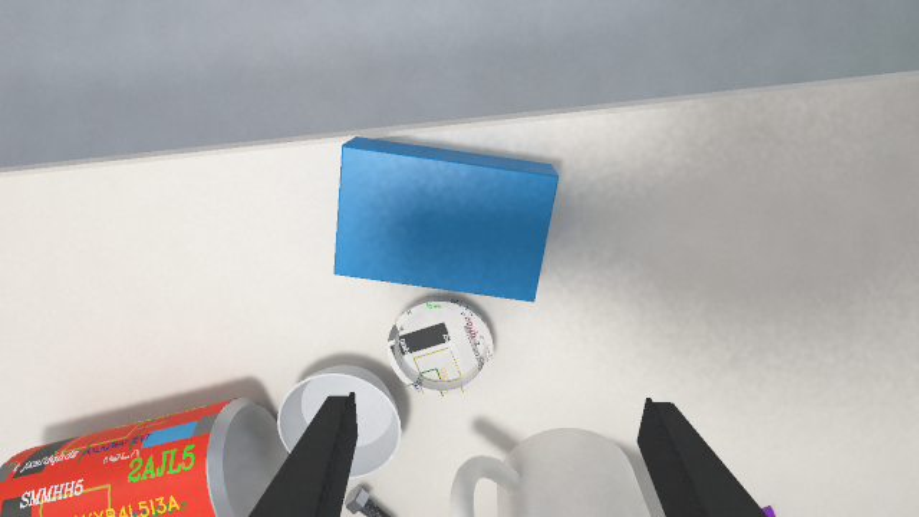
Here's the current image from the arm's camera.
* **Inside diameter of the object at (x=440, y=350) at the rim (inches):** 1.7 inches
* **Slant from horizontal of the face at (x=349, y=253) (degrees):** 0°
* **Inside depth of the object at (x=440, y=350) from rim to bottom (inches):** 0.3 inches
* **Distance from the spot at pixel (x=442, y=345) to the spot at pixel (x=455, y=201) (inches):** 3.2 inches
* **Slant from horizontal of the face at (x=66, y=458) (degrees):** 75°
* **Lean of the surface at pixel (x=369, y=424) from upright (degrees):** 90°
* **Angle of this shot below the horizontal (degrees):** 71°
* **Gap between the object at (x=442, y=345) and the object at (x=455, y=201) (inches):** 0.5 inches
